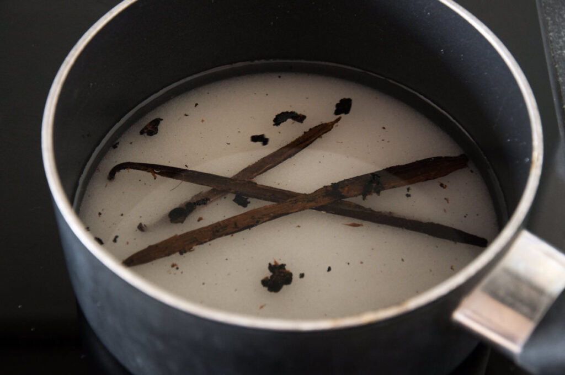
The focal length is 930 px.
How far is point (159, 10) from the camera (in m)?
0.327
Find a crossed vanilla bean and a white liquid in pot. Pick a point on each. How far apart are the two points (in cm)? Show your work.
Crossed vanilla bean: at (283, 196), depth ≈ 33.7 cm
White liquid in pot: at (300, 233), depth ≈ 32.8 cm
Difference across the image ≈ 1.4 cm
Depth difference = 33.7 − 32.8 = 0.9 cm
Total distance = √(difference across the image² + depth difference²) = √(1.4² + 0.9²) = 1.7 cm
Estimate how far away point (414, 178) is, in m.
0.344
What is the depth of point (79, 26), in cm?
38.1
